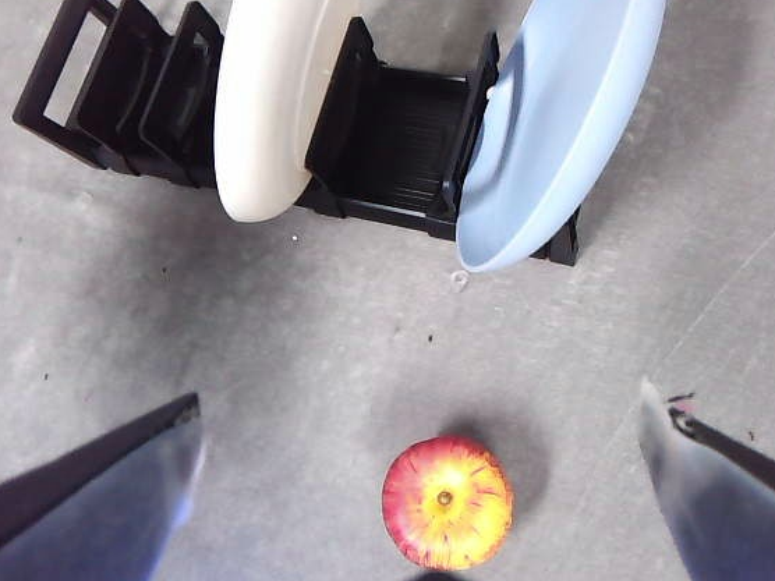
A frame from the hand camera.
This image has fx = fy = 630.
Please estimate how far the apple @ (446, 503) lies ahead of the gripper tips along its pointing axis. Reply in plain English.
=> The gripper's remaining advance to be level with the apple @ (446, 503) is 0.150 m.
For alignment with the apple @ (446, 503), is a left correction of the hand required?
=> No
What's the image-vertical offset of the apple @ (446, 503) from the gripper's line in the wrist camera? Reply in plain English.
=> The up/down offset of the apple @ (446, 503) from the tool axis, in the gripper's own frame, is 0.150 m down.
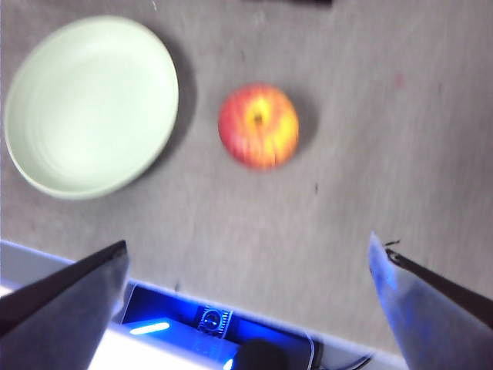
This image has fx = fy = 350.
Please estimate how far the apple @ (259, 126) lies ahead of the gripper tips along its pointing axis. Reply in plain English.
=> The gripper's remaining advance to be level with the apple @ (259, 126) is 0.171 m.
For alignment with the green plate @ (93, 104), is a left correction of the hand required?
=> Yes
What's the image-vertical offset of the apple @ (259, 126) from the gripper's line in the wrist camera? Reply in plain English.
=> The up/down offset of the apple @ (259, 126) from the tool axis, in the gripper's own frame, is 0.013 m up.
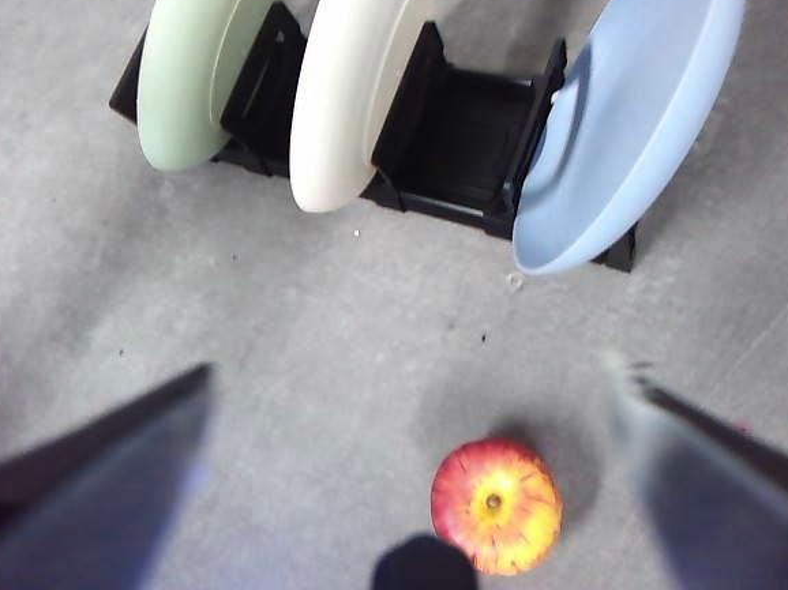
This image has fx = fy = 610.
Please estimate how far the apple @ (496, 504) lies ahead of the gripper tips along its pointing axis. Reply in plain English.
=> The gripper's remaining advance to be level with the apple @ (496, 504) is 0.140 m.
For alignment with the apple @ (496, 504), is a left correction of the hand required?
=> No
What's the image-vertical offset of the apple @ (496, 504) from the gripper's line in the wrist camera? Reply in plain English.
=> The up/down offset of the apple @ (496, 504) from the tool axis, in the gripper's own frame, is 0.164 m down.
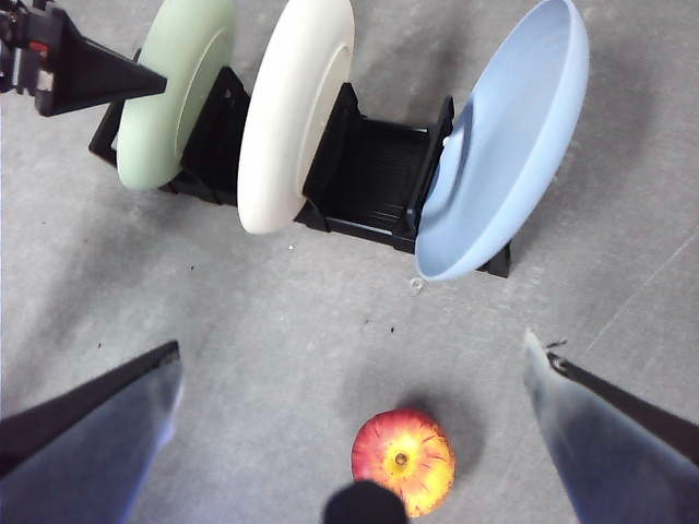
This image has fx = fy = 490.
Please estimate how far the apple @ (403, 460) lies ahead of the gripper tips along its pointing axis. Reply in plain English.
=> The gripper's remaining advance to be level with the apple @ (403, 460) is 0.140 m.
For alignment with the apple @ (403, 460), is a left correction of the hand required?
=> No
What's the image-vertical offset of the apple @ (403, 460) from the gripper's line in the wrist camera? Reply in plain English.
=> The up/down offset of the apple @ (403, 460) from the tool axis, in the gripper's own frame, is 0.168 m down.
